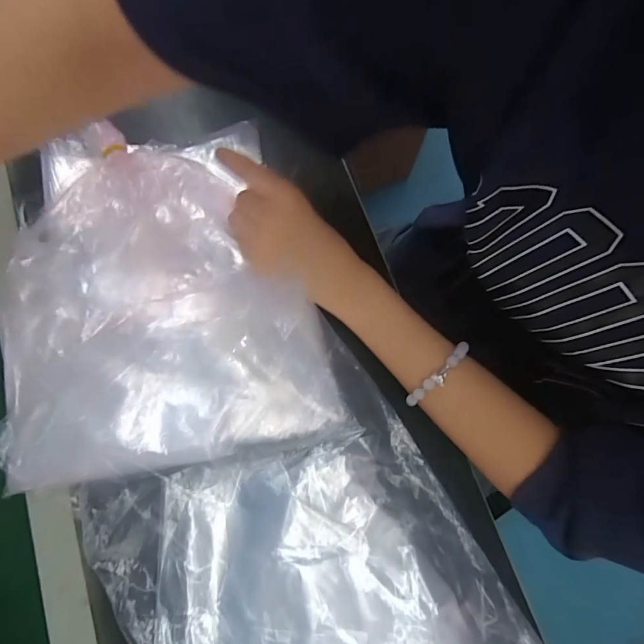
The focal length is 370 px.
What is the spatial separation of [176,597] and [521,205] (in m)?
0.348

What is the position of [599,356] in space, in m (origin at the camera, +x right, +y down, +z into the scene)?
(0.170, 0.023, 0.244)

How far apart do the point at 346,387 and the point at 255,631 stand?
0.610ft

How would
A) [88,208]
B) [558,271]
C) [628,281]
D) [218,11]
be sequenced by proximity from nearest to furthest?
[218,11]
[628,281]
[558,271]
[88,208]

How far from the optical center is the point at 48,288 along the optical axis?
273mm

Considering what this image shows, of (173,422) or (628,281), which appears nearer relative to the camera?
(628,281)

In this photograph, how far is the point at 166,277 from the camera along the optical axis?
28.7 centimetres

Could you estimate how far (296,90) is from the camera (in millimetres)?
224

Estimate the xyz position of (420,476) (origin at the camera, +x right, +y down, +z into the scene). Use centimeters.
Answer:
(7.7, 12.3, 29.2)

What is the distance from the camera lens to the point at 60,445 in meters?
0.239

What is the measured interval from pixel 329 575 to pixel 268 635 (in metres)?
0.058

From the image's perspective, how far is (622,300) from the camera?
22.9 cm

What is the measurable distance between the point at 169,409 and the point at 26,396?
0.111 m

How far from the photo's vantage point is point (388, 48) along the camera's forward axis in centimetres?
20.4

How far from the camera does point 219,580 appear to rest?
0.836 ft

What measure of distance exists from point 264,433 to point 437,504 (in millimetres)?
148

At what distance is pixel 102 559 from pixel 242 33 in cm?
33.3

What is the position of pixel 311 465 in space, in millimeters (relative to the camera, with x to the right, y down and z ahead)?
(-9, 110, 275)

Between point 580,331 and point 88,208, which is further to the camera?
point 88,208

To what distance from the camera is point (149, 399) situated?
258mm

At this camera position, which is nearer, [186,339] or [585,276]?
[585,276]

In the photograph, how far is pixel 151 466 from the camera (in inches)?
9.98

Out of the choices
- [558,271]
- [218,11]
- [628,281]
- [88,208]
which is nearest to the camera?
[218,11]
